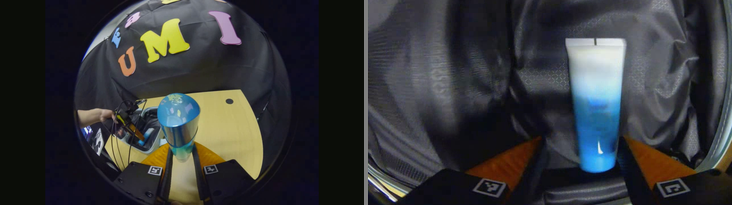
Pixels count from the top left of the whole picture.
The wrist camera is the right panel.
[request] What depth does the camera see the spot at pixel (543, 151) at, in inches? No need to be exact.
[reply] 6 inches.
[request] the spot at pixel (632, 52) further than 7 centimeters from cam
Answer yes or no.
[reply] Yes.
